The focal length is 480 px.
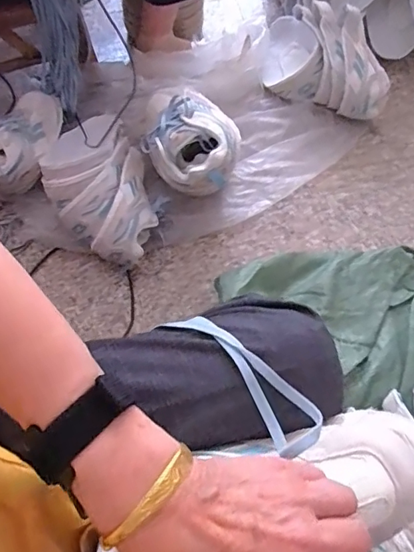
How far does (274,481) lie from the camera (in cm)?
28.8

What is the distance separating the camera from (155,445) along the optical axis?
0.275 m

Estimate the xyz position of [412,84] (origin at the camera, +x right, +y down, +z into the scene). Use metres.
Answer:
(0.508, -0.478, 1.142)

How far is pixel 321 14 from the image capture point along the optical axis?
3.156ft

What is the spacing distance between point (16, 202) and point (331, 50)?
2.409ft

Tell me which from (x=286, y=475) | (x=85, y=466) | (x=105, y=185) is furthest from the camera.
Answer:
(x=105, y=185)

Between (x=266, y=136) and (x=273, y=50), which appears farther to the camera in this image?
(x=273, y=50)

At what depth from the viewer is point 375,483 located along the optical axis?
1.099 ft

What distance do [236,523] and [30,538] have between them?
0.141 metres

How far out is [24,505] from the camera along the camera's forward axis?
1.082 feet

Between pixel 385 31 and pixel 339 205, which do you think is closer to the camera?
pixel 339 205

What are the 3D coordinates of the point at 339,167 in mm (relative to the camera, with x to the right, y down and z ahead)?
(290, -242, 1029)

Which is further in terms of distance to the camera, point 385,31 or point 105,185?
point 385,31

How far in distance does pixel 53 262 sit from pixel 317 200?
54.9 cm

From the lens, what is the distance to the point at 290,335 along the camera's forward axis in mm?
399

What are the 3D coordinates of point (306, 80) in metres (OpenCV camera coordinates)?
(0.219, -0.434, 1.007)

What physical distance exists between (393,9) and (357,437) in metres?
1.089

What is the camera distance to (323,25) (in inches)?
37.71

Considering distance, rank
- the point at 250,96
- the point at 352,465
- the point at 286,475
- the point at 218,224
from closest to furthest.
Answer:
the point at 286,475 → the point at 352,465 → the point at 218,224 → the point at 250,96

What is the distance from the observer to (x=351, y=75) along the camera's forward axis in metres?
0.957

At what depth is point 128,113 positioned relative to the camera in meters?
1.052

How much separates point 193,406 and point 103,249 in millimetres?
525

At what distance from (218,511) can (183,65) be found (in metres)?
0.961
